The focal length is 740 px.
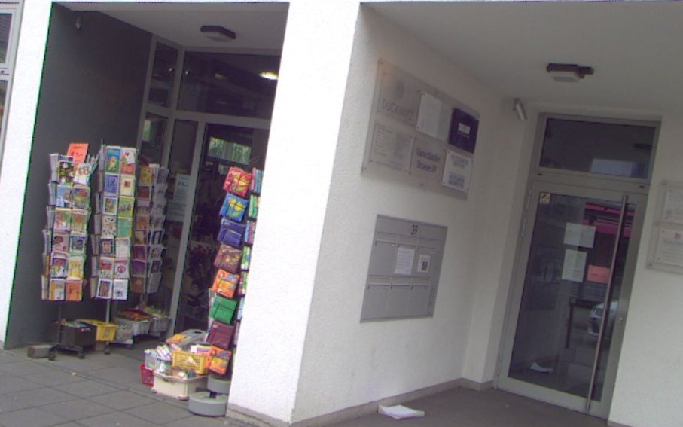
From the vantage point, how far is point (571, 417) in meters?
7.12

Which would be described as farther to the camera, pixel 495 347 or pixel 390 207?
pixel 495 347

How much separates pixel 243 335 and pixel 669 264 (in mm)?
3972

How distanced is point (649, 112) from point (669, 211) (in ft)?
3.04

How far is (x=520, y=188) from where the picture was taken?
7.68 m

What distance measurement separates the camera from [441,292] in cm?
689

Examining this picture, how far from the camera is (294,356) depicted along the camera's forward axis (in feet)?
16.9

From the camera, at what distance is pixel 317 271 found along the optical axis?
16.8 ft

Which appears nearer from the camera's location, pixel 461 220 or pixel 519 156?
pixel 461 220

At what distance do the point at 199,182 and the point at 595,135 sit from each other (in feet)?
15.1

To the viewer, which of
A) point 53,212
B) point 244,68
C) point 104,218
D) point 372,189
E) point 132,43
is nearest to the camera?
point 372,189

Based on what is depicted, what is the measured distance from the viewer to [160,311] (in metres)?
7.95

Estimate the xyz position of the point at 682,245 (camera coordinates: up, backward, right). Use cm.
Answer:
(-28, -671, 309)

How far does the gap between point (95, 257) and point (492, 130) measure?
404 centimetres

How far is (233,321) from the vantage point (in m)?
5.69

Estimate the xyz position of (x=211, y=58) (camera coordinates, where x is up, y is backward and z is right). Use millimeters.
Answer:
(1685, -8533, -1472)

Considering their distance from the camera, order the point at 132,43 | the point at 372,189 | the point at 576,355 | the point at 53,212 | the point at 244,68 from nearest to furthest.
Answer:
the point at 372,189, the point at 53,212, the point at 132,43, the point at 244,68, the point at 576,355

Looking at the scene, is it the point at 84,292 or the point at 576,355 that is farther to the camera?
the point at 576,355

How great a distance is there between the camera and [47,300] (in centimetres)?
664

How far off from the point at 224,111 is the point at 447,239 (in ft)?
11.0

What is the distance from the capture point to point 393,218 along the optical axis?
5.88 m

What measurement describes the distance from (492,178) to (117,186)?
3692 mm

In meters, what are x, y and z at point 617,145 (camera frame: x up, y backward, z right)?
(0.81, -9.33, 3.45)
